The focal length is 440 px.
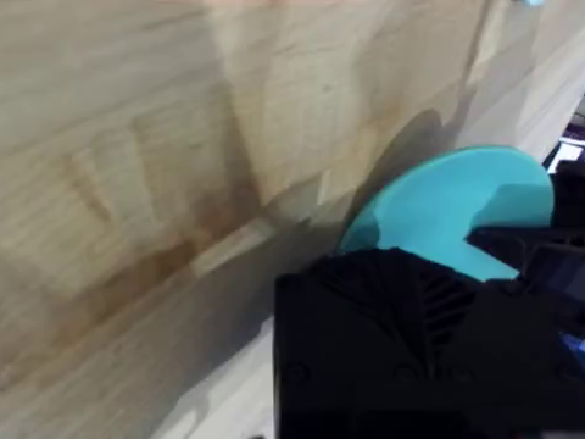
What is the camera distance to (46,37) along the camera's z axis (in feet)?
0.207

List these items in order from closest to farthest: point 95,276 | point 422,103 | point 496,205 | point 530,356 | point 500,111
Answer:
point 95,276, point 530,356, point 422,103, point 496,205, point 500,111

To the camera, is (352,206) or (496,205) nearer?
(352,206)

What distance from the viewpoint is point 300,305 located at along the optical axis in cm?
15.0

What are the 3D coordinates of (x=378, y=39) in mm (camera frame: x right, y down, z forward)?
(27, -56, 142)

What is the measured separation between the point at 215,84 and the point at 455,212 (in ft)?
0.480

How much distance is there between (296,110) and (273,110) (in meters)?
0.011

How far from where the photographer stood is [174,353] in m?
0.132

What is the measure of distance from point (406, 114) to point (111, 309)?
0.143 metres

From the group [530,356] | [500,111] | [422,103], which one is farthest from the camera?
[500,111]

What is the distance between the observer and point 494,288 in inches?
6.51

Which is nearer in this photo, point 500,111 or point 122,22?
point 122,22

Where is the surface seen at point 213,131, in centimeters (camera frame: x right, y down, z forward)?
(-1.8, -2.0, 10.1)

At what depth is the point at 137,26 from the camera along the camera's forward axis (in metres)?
0.074

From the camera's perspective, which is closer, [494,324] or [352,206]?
[494,324]

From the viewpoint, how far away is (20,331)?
0.272ft

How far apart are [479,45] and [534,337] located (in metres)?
0.150

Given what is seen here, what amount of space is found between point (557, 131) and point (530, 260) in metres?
0.669

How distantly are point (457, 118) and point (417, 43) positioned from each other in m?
0.104

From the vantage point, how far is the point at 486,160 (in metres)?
0.195

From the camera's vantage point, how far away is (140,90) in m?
0.080

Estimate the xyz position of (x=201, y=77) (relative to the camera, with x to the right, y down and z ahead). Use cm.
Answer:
(-1.9, -2.9, 9.1)

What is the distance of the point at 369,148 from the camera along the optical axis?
178 mm
